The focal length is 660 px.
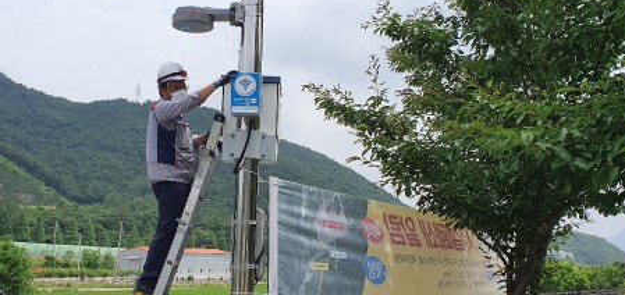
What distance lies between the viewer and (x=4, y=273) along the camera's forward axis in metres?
35.0

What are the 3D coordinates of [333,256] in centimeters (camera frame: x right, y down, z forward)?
(28, 148, 889)

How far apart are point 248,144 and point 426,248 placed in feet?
20.1

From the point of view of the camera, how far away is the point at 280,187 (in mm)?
8166

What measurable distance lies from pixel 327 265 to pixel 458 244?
278 cm

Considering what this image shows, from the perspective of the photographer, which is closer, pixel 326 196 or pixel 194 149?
pixel 194 149

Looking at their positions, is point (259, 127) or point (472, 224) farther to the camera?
point (472, 224)

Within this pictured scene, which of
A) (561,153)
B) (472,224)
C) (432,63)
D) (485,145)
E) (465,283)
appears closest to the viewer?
(561,153)

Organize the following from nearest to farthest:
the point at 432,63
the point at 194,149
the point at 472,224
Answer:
the point at 194,149, the point at 472,224, the point at 432,63

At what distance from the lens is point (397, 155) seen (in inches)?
260

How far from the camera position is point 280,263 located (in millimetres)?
8100

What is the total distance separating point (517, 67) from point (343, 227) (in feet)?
11.7

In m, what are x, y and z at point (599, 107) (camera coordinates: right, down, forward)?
(1.61, -0.22, 3.78)

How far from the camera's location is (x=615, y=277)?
54070mm

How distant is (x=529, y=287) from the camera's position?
272 inches

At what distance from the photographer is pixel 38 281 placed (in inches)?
3000

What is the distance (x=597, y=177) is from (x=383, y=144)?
3.58 metres

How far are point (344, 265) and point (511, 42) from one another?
3.90m

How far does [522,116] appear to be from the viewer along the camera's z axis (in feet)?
13.0

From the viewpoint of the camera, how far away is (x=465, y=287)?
10.5 m

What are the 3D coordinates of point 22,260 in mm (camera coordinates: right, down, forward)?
(-15948, 6243, 35601)

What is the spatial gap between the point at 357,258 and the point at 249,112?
207 inches

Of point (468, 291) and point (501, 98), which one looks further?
point (468, 291)
